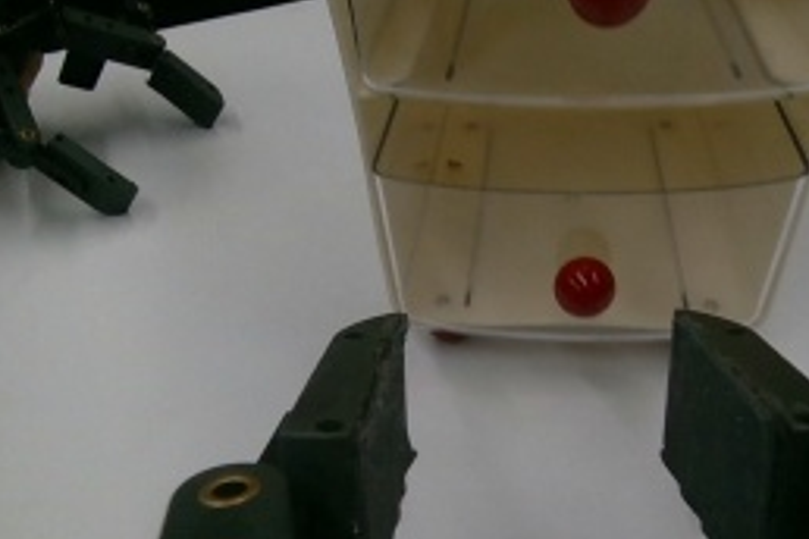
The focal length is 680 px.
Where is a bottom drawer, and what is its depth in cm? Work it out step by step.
Pixel: (587, 289)
Opposite edges: (379, 218), (796, 212)
Apparent size = √((796 - 379)² + (218 - 212)²) = 417 px
True size ≈ 12.4 cm
Distance = focal length · true size / apparent size = 680 · 12.4 / 417 = 20.2 cm
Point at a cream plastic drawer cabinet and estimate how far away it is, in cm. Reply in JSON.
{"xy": [603, 130], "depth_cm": 18.3}
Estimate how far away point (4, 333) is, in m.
0.270
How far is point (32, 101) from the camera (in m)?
0.414
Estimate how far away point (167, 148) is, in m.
0.368
